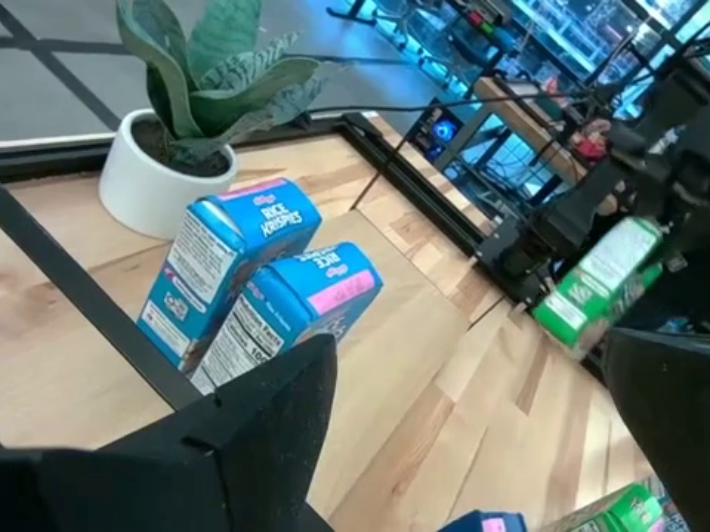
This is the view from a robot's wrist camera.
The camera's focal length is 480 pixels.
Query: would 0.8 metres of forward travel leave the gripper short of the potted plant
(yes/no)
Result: no
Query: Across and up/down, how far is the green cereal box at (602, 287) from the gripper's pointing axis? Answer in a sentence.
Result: To center the green cereal box at (602, 287) on the tool axis, the gripper moves 0.135 metres to the right and 0.092 metres down.
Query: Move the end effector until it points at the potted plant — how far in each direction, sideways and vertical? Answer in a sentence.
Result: Shift it 0.221 metres to the left and 0.001 metres up.
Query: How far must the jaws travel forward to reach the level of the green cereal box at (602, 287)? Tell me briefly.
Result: Still 0.268 metres.
